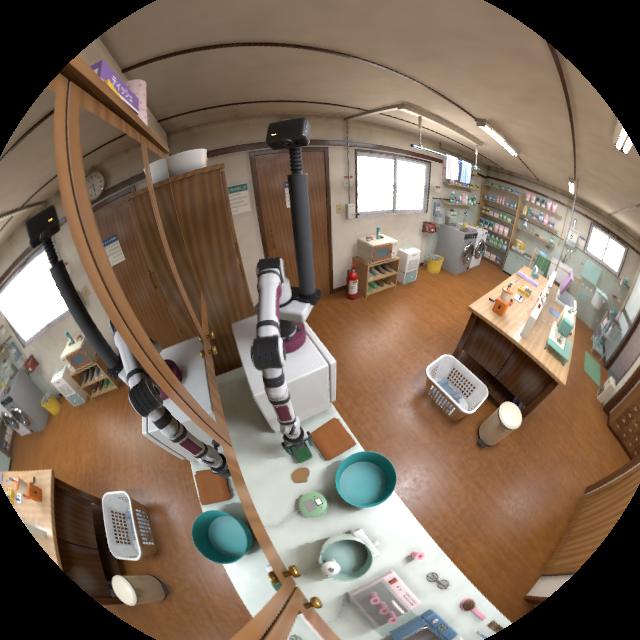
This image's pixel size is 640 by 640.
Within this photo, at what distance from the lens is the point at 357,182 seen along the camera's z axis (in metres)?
2.28

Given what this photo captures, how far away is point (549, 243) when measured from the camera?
8.101ft

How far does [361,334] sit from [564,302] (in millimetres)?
2592

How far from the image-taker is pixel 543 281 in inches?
71.81

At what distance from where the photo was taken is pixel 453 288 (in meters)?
3.12

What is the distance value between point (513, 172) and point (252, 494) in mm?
6406

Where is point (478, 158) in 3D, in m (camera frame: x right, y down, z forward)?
(3.278, -3.340, 2.721)

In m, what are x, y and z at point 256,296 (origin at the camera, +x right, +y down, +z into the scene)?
(-0.777, -0.288, 2.566)

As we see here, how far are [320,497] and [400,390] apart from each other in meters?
1.41

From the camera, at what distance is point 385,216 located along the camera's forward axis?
2.78 meters

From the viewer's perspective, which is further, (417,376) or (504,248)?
(504,248)

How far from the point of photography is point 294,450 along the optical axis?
0.76 metres

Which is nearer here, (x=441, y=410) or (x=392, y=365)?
(x=441, y=410)

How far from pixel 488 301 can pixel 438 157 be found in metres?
2.81

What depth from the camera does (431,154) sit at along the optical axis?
8.017 feet

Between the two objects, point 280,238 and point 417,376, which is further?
point 280,238

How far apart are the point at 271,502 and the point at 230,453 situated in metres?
0.50

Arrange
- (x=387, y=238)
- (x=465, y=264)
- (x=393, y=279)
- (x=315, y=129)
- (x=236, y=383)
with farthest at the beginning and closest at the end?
(x=465, y=264)
(x=393, y=279)
(x=387, y=238)
(x=315, y=129)
(x=236, y=383)

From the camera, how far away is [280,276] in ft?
1.96

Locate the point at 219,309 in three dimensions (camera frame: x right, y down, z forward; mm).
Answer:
(-491, -51, 980)

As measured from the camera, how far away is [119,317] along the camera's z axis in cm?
15.5

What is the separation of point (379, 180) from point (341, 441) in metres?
3.05

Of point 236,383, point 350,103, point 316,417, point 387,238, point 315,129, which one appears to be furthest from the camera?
point 387,238
